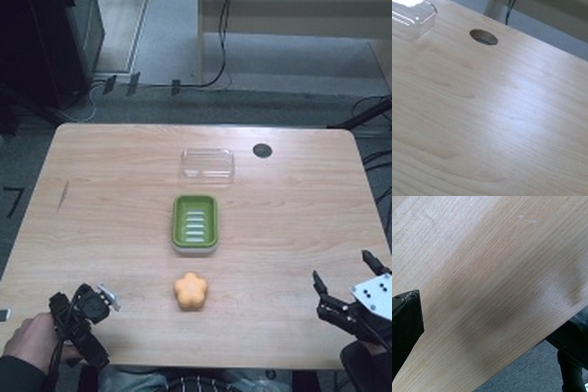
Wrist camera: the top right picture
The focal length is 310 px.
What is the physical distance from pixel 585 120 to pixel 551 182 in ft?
0.451

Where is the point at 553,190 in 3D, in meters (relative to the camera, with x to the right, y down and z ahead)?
(0.063, 0.093, 0.308)

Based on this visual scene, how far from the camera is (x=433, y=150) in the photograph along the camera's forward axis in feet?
0.974

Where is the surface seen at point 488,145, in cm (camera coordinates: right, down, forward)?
(-0.2, 5.1, 32.7)

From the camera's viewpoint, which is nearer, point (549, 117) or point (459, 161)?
point (459, 161)

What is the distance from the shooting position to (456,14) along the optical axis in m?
0.544

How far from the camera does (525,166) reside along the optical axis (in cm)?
32.1

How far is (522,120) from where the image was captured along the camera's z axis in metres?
0.378

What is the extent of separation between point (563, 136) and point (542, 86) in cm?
9.7

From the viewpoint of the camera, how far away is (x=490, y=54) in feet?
1.562

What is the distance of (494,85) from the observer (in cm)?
41.6

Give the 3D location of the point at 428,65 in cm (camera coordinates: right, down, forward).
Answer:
(-8.2, -4.2, 39.9)

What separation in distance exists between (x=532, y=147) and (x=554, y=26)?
1.183 meters

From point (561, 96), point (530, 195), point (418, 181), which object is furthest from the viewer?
point (561, 96)

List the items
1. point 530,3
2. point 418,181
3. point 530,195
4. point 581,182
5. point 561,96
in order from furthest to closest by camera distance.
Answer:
point 530,3, point 561,96, point 581,182, point 530,195, point 418,181

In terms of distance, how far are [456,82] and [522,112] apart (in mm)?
92

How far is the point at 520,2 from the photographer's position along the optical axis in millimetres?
1418

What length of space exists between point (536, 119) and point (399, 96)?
0.169m

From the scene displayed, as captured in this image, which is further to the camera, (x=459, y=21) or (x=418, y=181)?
(x=459, y=21)

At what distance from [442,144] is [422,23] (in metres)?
0.194

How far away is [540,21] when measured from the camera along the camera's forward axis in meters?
1.442

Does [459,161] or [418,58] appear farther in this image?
[418,58]

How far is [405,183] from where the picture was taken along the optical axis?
25.9cm
